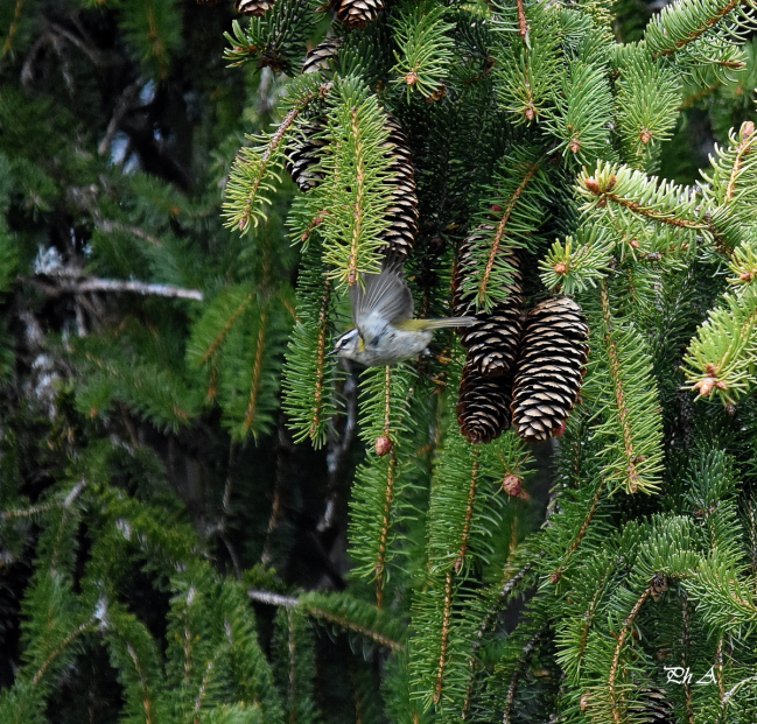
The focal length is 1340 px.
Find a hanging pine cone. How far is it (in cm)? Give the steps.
Pixel: (495, 322)
Endpoints: (479, 226), (497, 375)
Span in the image = sqrt((497 - 479)**2 + (375 - 226)**2) = 150 px
Actual span ~ 9.2 cm
Depth = focal length * actual span / span in the image = 1340 * 9.2 / 150 = 82.2 cm
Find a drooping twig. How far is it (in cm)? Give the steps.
Pixel: (619, 392)
Endpoints: (603, 282), (633, 492)
Span in the image = sqrt((633 - 603)**2 + (492 - 282)**2) = 212 px
Actual span ~ 12.8 cm
Depth = focal length * actual span / span in the image = 1340 * 12.8 / 212 = 80.9 cm
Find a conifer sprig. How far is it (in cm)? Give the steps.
Pixel: (380, 471)
Endpoints: (378, 604), (390, 368)
Span in the image = sqrt((390 - 378)**2 + (604 - 368)**2) = 236 px
Actual span ~ 16.6 cm
Depth = focal length * actual span / span in the image = 1340 * 16.6 / 236 = 94.3 cm
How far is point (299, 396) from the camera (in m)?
0.899
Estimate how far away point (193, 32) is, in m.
1.314
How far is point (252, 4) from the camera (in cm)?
80.1
